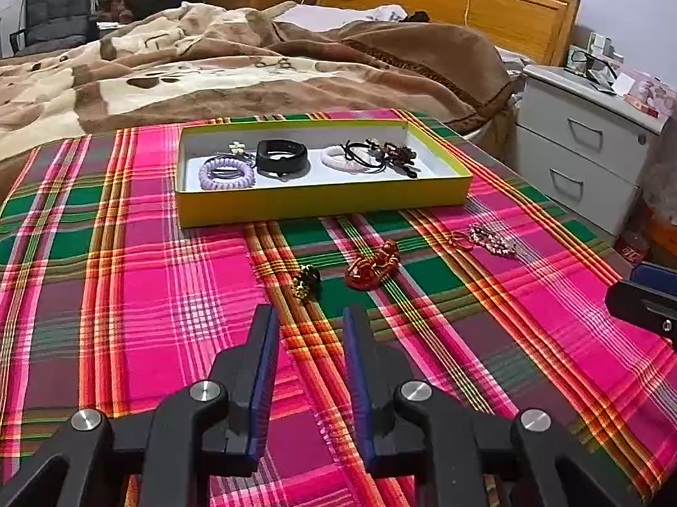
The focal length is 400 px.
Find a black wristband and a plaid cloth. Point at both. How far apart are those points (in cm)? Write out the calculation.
Black wristband: pixel (281, 165), depth ≈ 39.4 cm
Plaid cloth: pixel (85, 301), depth ≈ 23.5 cm
Gap in the image plane ≈ 16.5 cm
Depth gap = 39.4 − 23.5 = 15.9 cm
Straight-line distance = √(gap in the image plane² + depth gap²) = √(16.5² + 15.9²) = 22.9 cm
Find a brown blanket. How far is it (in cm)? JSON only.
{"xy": [81, 99], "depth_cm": 73.6}
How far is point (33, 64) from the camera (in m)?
1.055
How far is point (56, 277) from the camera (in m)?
0.249
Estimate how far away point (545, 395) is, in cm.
19.7
